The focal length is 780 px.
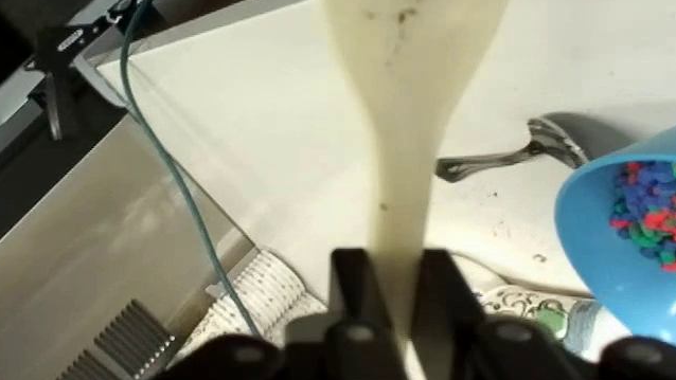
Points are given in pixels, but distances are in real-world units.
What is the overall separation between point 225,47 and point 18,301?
0.61 meters

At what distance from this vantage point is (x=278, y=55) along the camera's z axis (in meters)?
0.61

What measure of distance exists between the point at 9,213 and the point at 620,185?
0.91 meters

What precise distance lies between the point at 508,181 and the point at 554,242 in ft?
0.20

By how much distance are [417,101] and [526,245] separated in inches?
16.90

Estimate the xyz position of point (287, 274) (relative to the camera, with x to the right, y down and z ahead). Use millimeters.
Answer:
(-77, 129, 1170)

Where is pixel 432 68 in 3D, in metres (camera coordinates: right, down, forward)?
(0.018, -0.024, 0.159)

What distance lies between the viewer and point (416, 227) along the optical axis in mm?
166

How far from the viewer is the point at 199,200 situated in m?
1.20

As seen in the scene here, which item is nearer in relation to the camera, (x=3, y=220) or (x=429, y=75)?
(x=429, y=75)

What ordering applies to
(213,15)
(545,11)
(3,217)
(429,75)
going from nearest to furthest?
(429,75)
(545,11)
(213,15)
(3,217)

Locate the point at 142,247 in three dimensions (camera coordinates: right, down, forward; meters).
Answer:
(-0.303, 0.088, 1.175)

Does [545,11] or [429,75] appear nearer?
[429,75]

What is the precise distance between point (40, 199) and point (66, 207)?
0.04m

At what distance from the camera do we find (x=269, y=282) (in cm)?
116.2

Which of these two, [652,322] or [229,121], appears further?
[229,121]

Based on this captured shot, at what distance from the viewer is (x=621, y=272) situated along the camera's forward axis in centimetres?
38.8

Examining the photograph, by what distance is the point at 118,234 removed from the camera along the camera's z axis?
45.38 inches

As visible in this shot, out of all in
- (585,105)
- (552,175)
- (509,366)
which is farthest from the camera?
(552,175)

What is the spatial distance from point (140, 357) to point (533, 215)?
829 millimetres

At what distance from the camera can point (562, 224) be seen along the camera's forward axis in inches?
14.40

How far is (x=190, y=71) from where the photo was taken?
80.2 centimetres

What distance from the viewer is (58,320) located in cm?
111.2
